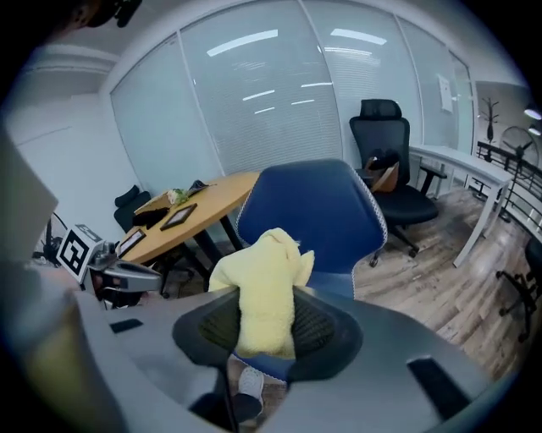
lens-to-spot at pixel <330, 271> distance ... 42 centimetres
the spot at pixel <257, 231> vs the spot at pixel <188, 198> nearer camera ... the spot at pixel <257, 231>
range to the spot at pixel <194, 198> ... 65 centimetres
the spot at pixel <284, 121> distance from viewpoint ... 82 centimetres
range delta the spot at pixel <270, 138> minus the spot at pixel <380, 199> ... 21 centimetres
true distance the spot at pixel <188, 198> to the spot at pixel <330, 271> ... 81 centimetres
estimated 3D distance, the spot at pixel <380, 199> to the spot at pixel <270, 138> ... 91 centimetres
